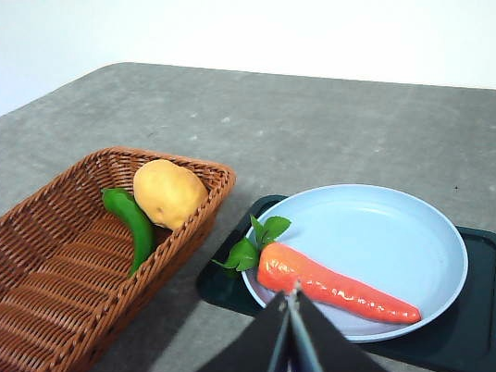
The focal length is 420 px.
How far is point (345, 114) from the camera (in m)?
0.64
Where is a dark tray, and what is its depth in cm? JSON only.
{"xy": [464, 344], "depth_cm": 31.5}
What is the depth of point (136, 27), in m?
0.88
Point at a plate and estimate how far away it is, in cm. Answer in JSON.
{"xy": [379, 236], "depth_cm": 40.9}
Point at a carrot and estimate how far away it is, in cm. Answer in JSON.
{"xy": [283, 266], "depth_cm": 34.3}
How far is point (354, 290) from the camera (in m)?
0.33
